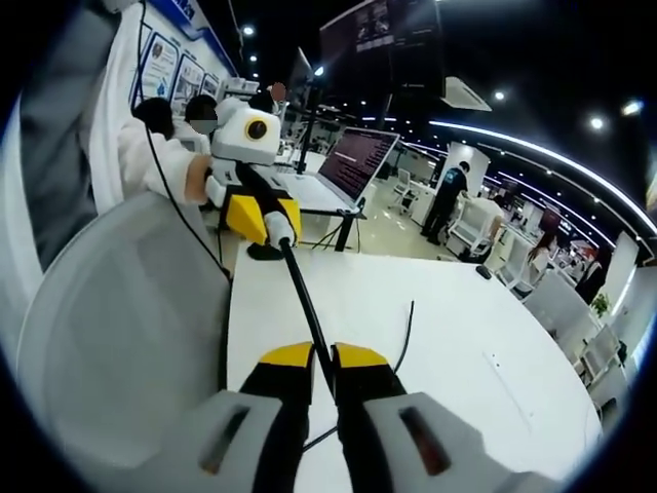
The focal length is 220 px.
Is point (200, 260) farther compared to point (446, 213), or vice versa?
point (446, 213)

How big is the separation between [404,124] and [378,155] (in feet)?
17.55

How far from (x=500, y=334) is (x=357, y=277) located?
520 mm

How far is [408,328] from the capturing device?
0.45m

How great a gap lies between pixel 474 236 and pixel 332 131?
3.92m

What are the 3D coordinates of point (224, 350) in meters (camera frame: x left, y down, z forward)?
(0.182, 0.179, 0.318)

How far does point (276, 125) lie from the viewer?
21.8 centimetres

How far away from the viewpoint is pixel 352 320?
1.437 feet

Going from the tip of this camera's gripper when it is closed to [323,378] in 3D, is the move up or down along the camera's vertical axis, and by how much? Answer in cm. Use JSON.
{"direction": "down", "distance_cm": 14.5}

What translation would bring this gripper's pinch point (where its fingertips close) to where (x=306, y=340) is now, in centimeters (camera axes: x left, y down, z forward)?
(4.4, 10.4, 23.9)

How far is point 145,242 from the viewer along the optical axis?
200 millimetres

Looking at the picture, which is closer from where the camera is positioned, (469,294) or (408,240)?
(469,294)

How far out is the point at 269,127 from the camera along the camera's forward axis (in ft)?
0.70

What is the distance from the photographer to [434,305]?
0.56 meters

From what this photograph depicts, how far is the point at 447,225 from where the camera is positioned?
10.417 ft

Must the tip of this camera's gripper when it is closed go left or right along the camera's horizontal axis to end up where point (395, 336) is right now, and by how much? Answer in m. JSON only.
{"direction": "right", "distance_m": 0.141}

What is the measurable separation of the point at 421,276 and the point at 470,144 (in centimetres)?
586.4

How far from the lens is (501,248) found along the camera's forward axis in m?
3.70

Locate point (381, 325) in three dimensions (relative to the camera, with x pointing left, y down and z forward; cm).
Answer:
(-11.6, 16.8, 44.5)

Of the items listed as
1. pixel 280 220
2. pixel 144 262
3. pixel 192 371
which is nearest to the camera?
pixel 280 220

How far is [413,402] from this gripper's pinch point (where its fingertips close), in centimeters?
7.7

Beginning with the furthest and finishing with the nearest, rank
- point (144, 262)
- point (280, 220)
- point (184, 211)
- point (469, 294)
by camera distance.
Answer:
point (469, 294) > point (184, 211) > point (144, 262) > point (280, 220)

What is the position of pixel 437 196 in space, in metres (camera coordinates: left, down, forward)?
(-1.813, -0.862, 3.191)

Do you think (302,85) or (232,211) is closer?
(232,211)

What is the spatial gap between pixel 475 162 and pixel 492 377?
6.03 metres

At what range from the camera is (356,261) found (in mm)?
665

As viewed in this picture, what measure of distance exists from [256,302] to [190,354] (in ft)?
0.63
